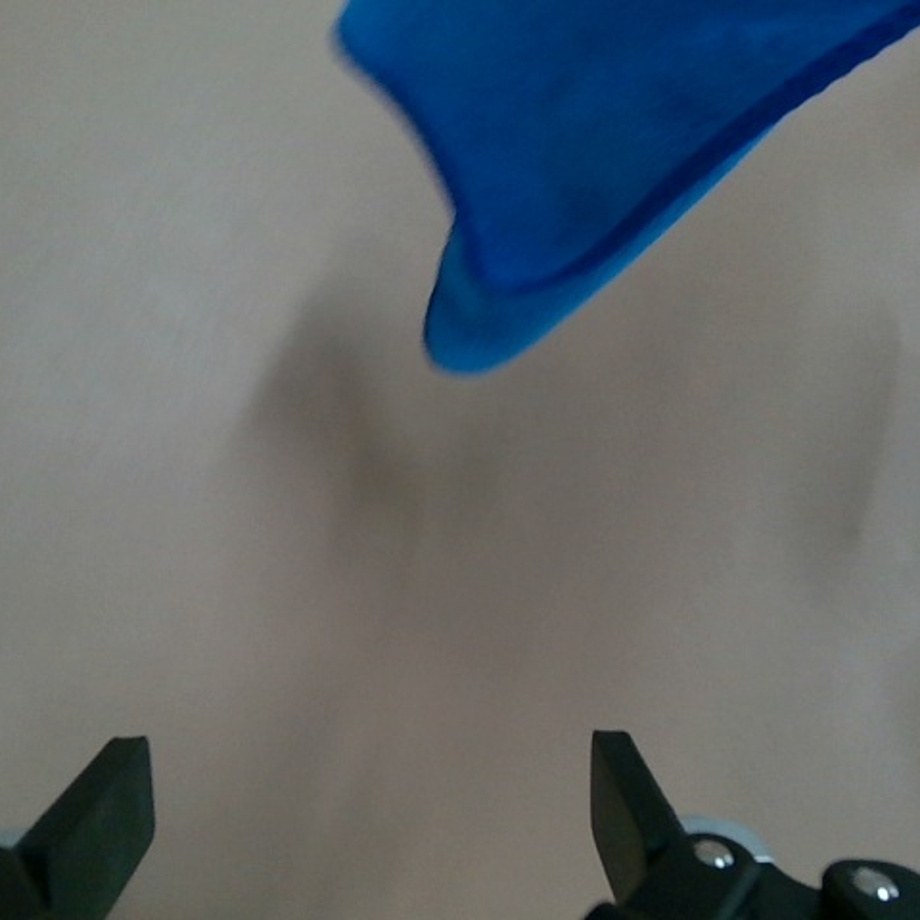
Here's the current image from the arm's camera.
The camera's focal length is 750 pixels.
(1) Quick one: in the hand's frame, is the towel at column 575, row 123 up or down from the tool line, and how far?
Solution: 14.6 centimeters up
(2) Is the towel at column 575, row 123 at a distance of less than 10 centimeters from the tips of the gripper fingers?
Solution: No
